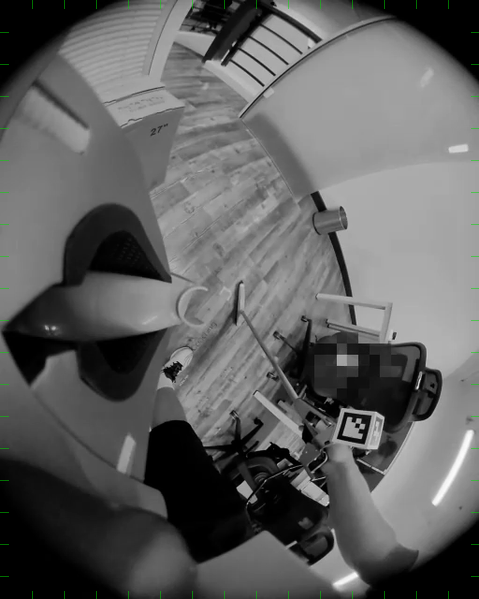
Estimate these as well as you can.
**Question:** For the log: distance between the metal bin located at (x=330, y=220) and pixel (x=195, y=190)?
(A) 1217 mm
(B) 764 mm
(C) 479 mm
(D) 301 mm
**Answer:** A

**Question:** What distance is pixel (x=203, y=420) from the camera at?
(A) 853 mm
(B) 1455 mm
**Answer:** A

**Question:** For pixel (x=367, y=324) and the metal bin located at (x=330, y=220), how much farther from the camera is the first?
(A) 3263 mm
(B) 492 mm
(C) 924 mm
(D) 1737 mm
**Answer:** C

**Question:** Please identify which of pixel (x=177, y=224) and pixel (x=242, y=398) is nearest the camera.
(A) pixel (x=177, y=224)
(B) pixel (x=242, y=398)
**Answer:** A

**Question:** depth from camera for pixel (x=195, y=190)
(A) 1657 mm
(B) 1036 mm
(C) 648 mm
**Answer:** C

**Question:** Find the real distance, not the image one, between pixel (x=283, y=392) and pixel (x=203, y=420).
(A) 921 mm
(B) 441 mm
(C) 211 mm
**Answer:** A

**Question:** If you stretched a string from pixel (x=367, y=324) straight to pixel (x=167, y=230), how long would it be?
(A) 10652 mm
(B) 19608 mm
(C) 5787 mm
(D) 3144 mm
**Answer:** D

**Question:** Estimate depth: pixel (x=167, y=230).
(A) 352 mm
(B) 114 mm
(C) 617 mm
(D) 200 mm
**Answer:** C

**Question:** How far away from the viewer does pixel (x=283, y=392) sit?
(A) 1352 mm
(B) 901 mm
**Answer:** A

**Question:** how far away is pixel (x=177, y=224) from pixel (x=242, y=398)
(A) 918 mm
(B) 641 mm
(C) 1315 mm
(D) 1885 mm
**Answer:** C

